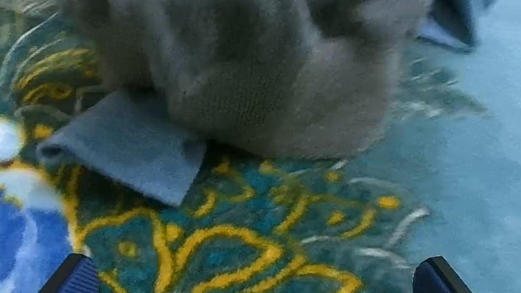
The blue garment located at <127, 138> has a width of 5.0 centimetres.
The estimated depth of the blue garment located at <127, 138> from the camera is 13.0 centimetres.
